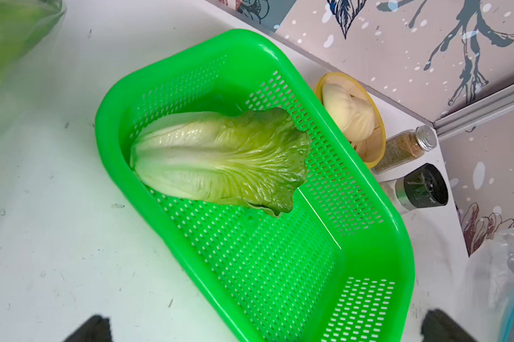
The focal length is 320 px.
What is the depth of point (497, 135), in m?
0.80
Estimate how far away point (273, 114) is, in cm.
34.9
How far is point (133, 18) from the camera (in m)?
0.43
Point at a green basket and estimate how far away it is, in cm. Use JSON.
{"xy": [305, 278], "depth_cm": 43.2}
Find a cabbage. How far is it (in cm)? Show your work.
Position in the image: (206, 155)
Opposite edges: (138, 136), (305, 166)
Size in the image = √((305 − 138)² + (166 − 136)²) = 170 px
Real size ≈ 17.3 cm
Distance = focal length × real size / size in the image = 320 × 17.3 / 170 = 32.6 cm
